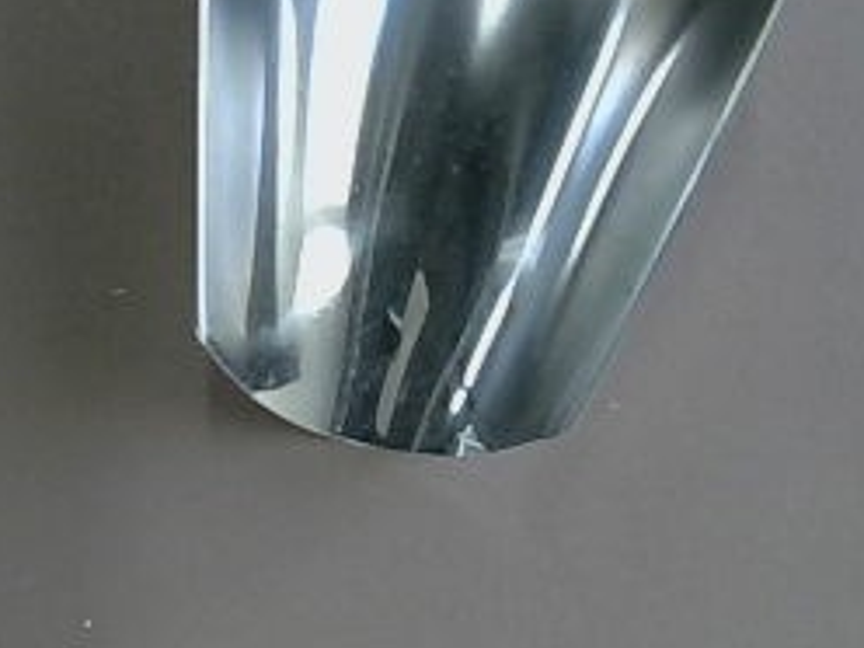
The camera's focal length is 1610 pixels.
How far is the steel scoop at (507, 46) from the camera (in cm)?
26.9
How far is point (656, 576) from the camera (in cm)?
30.4
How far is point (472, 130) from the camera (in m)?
0.280
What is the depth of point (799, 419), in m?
0.301
